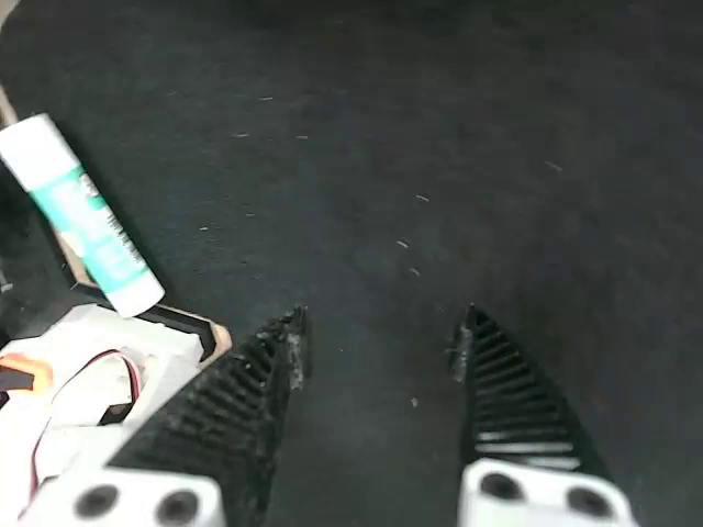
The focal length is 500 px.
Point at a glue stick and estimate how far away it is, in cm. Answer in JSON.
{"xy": [82, 213], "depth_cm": 18.6}
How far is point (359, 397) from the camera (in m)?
0.24
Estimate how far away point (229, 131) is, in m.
0.19
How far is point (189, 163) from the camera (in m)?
0.19
